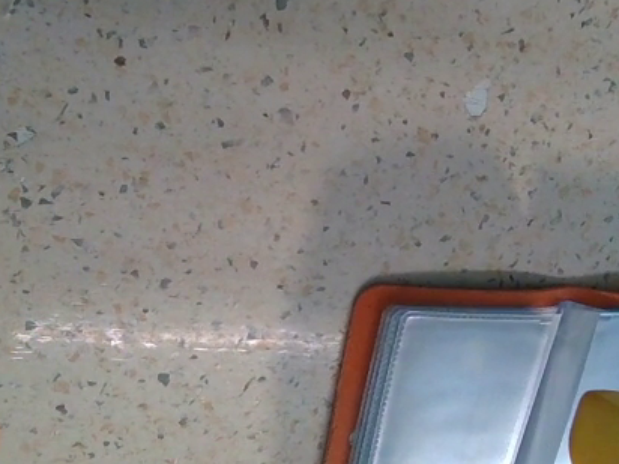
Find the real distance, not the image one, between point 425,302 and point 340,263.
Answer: Looks like 3.0 cm.
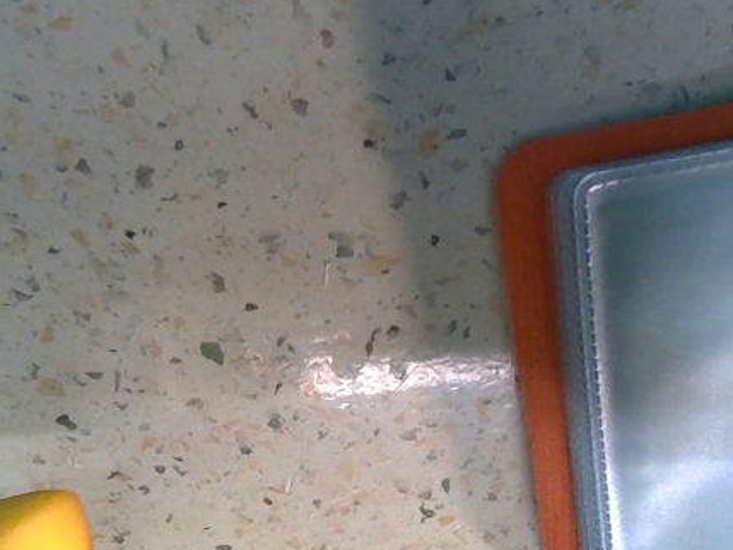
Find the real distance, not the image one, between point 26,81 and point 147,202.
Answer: Looks like 2.2 cm.
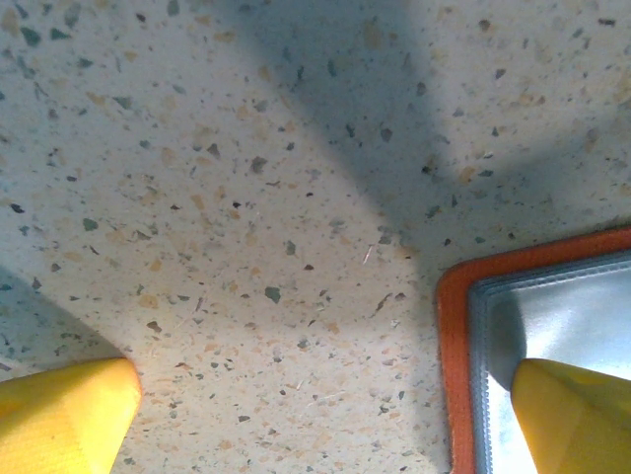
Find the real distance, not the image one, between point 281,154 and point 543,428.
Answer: Looks like 8.0 cm.
